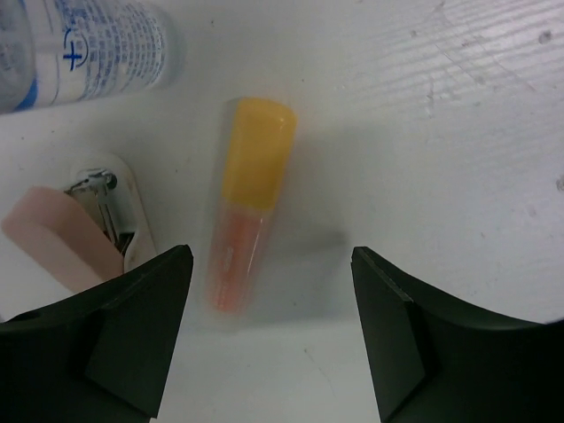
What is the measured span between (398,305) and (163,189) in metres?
0.117

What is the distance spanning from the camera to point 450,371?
2.49 inches

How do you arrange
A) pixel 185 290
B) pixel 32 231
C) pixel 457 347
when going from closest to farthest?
pixel 457 347 < pixel 32 231 < pixel 185 290

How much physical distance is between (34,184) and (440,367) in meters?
0.190

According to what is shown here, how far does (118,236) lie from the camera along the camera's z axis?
0.513ft

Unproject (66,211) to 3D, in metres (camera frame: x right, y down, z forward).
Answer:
(-0.078, 0.000, 0.125)

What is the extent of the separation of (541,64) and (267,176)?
0.352ft

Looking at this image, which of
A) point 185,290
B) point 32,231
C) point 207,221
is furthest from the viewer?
point 207,221

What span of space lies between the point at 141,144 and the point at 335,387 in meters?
0.168

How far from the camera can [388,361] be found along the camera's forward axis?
0.327ft

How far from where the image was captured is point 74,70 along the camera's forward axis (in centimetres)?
8.6

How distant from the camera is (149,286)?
105mm

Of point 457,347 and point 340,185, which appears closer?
point 457,347

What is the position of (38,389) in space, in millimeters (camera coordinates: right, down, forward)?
(-43, 32, 61)

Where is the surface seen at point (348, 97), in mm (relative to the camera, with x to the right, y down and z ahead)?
(26, -45, 135)

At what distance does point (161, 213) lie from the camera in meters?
0.167

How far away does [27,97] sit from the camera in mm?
80

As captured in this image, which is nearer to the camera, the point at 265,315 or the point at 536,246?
the point at 536,246

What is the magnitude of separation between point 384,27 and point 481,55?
36 millimetres

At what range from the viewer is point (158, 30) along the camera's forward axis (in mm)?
122

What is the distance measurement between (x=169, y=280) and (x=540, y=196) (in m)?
0.151

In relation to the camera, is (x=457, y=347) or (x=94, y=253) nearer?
(x=457, y=347)

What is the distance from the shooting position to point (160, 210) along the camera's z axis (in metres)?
0.167
